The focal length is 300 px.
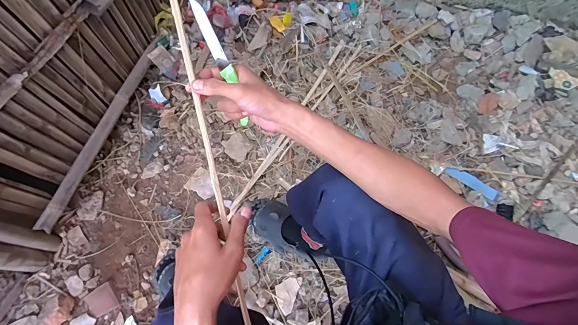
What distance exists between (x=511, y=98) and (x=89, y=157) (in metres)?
1.645

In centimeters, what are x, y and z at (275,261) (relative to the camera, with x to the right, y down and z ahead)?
(-4.5, 32.3, 99.0)

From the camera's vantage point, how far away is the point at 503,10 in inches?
55.25

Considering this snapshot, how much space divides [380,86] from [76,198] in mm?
1240

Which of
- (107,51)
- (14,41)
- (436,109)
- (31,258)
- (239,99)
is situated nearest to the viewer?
(239,99)

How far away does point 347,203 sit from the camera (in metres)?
0.492

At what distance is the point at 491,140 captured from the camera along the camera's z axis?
1.181 m

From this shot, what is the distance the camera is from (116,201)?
1099 mm

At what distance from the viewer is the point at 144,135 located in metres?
1.183

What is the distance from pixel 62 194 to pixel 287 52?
0.961 meters

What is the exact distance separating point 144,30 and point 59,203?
0.725 metres

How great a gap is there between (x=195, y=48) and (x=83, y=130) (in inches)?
21.22

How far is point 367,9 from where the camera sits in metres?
1.390

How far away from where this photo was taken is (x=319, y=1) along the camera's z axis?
1.382 m

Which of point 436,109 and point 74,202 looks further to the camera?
point 436,109

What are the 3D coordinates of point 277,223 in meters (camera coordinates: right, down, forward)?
(-0.037, 0.192, 0.951)

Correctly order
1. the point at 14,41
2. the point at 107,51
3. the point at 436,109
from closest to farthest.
the point at 14,41
the point at 107,51
the point at 436,109

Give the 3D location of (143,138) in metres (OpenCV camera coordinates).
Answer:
(-0.565, -0.092, 1.180)

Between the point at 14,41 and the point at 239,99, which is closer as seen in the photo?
the point at 239,99

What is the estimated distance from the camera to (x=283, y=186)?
1067 millimetres

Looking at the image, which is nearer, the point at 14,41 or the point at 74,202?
the point at 14,41

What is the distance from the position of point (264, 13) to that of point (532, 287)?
1359 mm

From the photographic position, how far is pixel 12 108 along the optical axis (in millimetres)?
822
